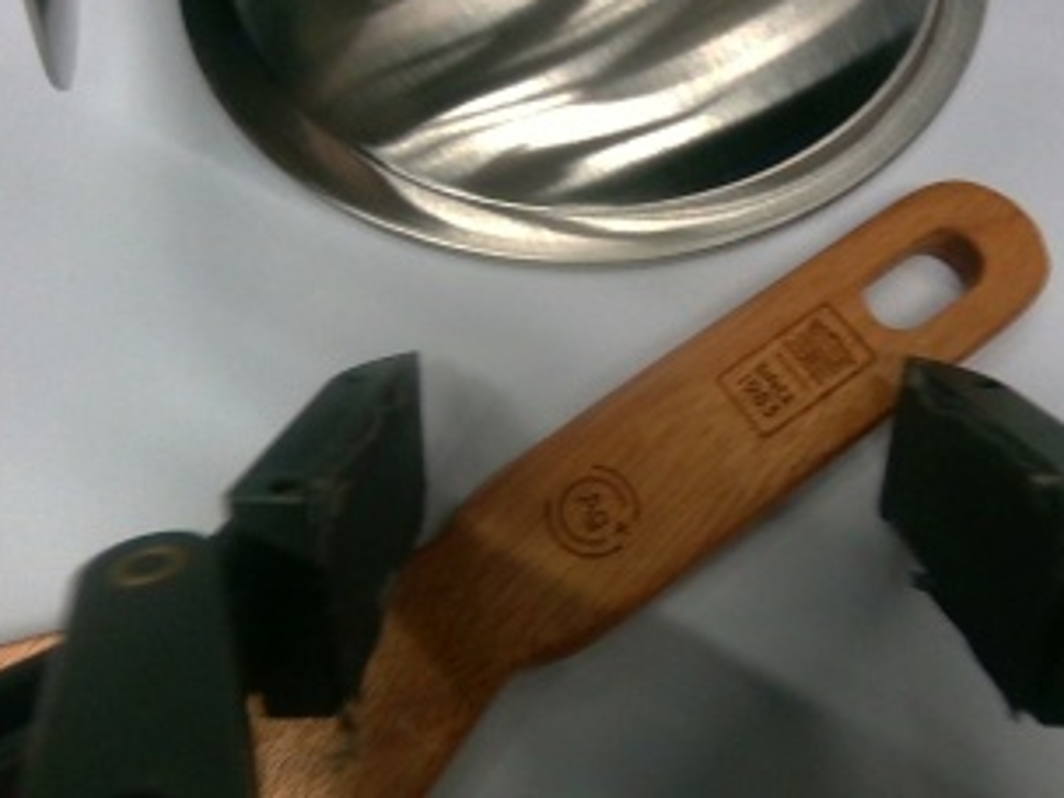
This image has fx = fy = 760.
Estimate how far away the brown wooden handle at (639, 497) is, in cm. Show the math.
True span ≈ 2.3 cm
Endpoints: (579, 422), (691, 561)
Apparent span = √((691 − 579)² + (561 − 422)²) = 179 px
Depth = focal length × true span ÷ apparent span = 760 × 2.3 ÷ 179 = 9.8 cm
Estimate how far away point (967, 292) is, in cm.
10.7
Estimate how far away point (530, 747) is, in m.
0.096
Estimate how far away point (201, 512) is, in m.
0.106
